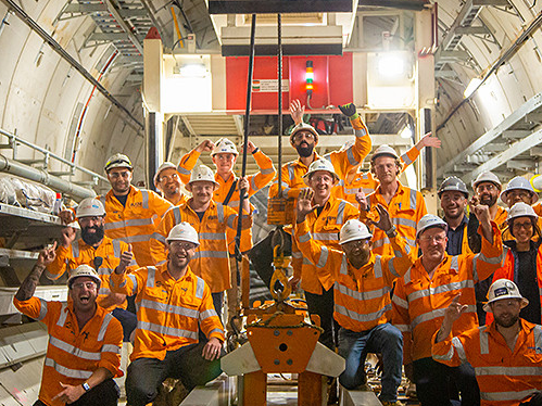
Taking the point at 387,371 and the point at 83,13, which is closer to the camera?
the point at 387,371

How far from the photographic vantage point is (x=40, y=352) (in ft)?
27.1

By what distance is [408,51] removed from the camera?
28.6 feet

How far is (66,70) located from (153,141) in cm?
292

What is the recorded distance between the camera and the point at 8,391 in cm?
713

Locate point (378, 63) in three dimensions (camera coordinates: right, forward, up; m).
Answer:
(1.26, 8.77, 1.63)

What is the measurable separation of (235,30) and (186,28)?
788 cm

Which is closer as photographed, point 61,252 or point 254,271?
point 61,252

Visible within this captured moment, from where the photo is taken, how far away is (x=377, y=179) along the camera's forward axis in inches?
236

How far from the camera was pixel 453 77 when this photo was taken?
13419mm

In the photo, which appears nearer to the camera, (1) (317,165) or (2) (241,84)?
(1) (317,165)

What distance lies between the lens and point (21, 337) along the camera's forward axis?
7.98 metres

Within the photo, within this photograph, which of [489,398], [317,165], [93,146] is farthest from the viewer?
[93,146]

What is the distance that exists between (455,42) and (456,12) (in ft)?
2.24

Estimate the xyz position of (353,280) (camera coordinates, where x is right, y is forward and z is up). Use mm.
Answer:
(585, 5253, -550)

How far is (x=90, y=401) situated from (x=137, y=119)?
1030 cm

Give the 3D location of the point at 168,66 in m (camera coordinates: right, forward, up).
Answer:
(-1.18, 8.81, 1.58)

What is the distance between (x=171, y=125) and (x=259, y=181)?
4.25 m

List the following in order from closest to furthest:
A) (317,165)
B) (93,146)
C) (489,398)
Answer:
(489,398) → (317,165) → (93,146)

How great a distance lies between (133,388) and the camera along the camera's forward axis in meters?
5.31

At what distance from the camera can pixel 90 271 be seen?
17.0 ft

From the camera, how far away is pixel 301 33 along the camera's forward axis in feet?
16.4

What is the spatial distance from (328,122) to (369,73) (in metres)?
2.72
